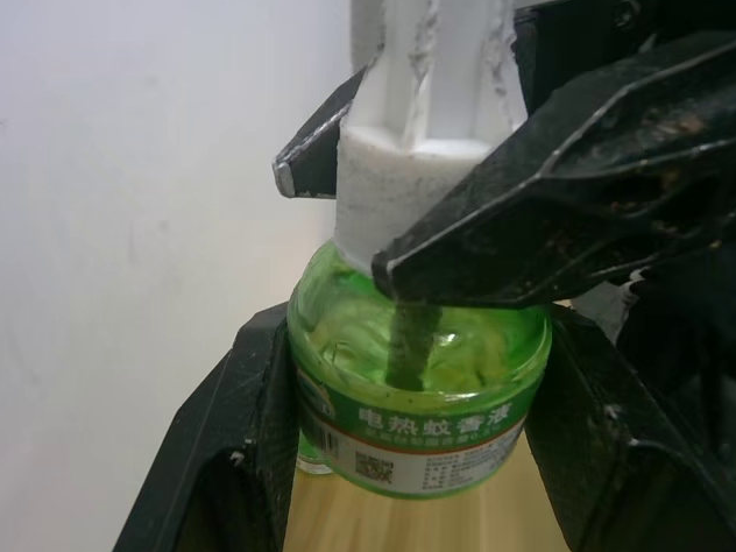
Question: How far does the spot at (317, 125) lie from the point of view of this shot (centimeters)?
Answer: Depth: 7.4 centimeters.

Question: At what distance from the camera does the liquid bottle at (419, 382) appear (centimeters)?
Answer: 6.2 centimeters.

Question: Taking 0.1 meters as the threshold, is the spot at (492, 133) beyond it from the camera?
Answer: nope

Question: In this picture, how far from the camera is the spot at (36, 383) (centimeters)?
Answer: Estimated at 18.9 centimeters.

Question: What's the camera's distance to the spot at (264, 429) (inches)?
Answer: Close to 2.4 inches.

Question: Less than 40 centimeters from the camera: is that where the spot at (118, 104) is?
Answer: yep

